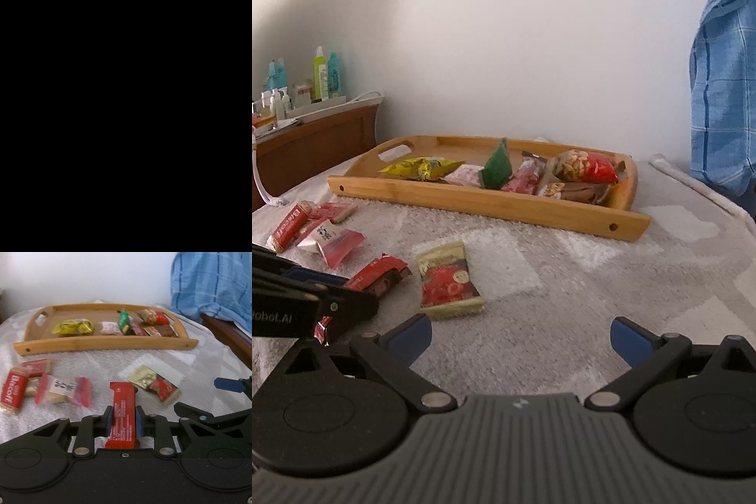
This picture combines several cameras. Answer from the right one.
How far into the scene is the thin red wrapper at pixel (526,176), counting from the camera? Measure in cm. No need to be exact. Around 31 cm.
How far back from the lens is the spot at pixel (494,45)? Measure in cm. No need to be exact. Roughly 56 cm from the viewpoint.
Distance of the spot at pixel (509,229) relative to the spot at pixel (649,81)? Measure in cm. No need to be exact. About 53 cm.
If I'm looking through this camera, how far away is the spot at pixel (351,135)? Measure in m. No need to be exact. I'd estimate 0.64 m.
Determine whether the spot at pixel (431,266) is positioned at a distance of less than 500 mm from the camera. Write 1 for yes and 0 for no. 1
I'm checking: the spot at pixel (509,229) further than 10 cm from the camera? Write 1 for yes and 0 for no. 1
